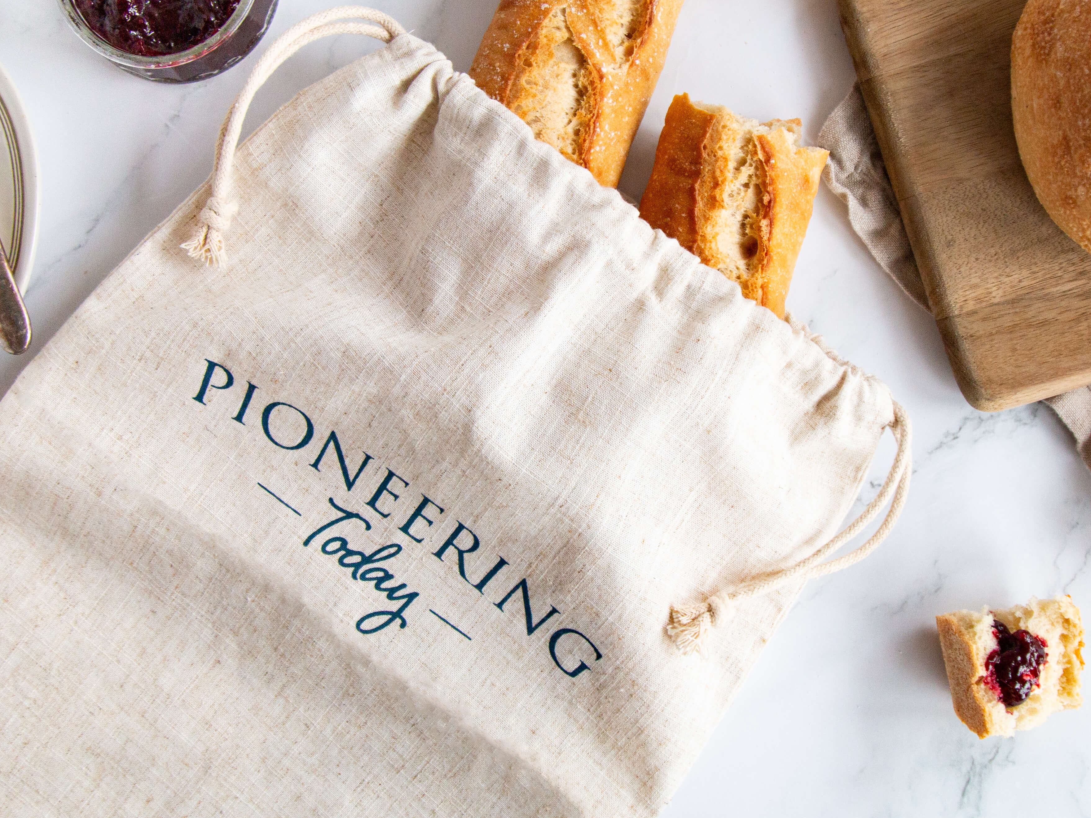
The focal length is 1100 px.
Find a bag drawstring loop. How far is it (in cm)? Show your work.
Location: (229, 131)
Edge pixels: (182, 247), (342, 7)
Size in the image = √((342 − 182)² + (247 − 7)²) = 288 px
Actual size ≈ 10.9 cm
Depth = focal length × actual size ÷ size in the image = 1100 × 10.9 ÷ 288 = 41.6 cm
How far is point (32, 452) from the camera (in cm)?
42.9
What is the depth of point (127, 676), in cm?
43.2
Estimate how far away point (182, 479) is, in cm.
42.9
